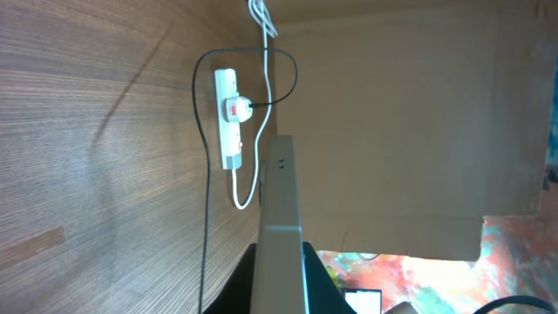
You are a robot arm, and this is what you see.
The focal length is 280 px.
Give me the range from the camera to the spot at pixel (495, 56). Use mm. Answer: 778 mm
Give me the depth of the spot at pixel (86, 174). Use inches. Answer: 11.5 in
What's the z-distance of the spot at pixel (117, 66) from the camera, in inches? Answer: 12.9 in
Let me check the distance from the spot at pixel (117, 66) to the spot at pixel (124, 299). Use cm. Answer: 27.9 cm
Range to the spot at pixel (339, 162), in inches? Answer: 36.8 in
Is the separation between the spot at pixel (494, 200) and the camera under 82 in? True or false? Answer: true
